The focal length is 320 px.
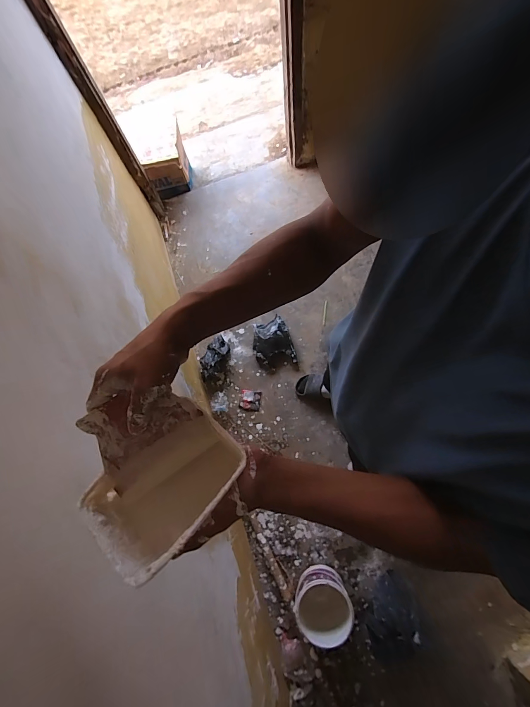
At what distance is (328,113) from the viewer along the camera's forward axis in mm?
1604

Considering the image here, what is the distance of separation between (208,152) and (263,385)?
4.881ft

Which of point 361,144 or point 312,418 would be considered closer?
point 312,418

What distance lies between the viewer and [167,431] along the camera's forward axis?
36.4 centimetres

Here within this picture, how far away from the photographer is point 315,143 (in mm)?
1700

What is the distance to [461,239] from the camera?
0.217m

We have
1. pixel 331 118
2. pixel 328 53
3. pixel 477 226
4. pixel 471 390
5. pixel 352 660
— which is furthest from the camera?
pixel 331 118

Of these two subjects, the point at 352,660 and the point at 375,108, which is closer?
the point at 352,660

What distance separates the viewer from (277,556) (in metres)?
1.208

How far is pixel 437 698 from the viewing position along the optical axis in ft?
3.384

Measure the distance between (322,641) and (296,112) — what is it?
2140mm

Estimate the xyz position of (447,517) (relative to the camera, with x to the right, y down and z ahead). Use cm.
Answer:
(17.9, 16.1, 31.3)

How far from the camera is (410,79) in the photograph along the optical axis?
151.7 cm

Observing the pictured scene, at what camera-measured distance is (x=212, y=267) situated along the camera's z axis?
1691mm

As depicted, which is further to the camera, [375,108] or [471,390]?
[375,108]

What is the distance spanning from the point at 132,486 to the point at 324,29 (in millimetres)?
1759

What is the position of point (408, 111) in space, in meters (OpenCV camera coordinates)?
(0.714, -1.204, 1.585)

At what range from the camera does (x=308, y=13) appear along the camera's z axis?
47.26 inches

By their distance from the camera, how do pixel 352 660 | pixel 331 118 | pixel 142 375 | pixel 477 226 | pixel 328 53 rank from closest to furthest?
pixel 477 226 → pixel 142 375 → pixel 352 660 → pixel 328 53 → pixel 331 118

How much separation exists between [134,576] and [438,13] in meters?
2.101

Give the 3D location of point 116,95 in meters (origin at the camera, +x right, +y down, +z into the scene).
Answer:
(-1.012, -1.764, 2.180)

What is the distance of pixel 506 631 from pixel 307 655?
0.666 m

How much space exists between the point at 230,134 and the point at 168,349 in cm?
211.4
